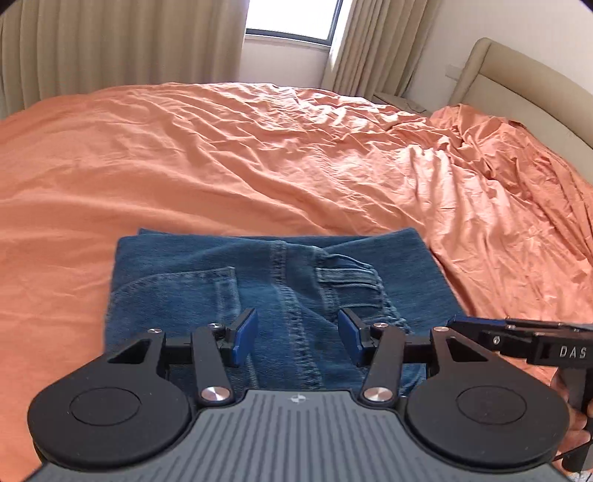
How far is the bed at (x=222, y=155) from where the picture was taken?
[1] 42.5cm
[2] 218.8cm
[3] 73.4cm
[4] 126.8cm
1

Would you say the pants at (x=282, y=274) lies more than 20cm from where the camera is?
[1] No
[2] Yes
2

Tell me if the surface at (x=71, y=319) is beyond 13cm from the camera.
[1] Yes
[2] No
1

Can you estimate how far the surface at (x=161, y=155) is from the bed at (x=222, y=155)?
[1] 3.7cm
[2] 10.7cm
[3] 6.2cm
[4] 2.1cm
2

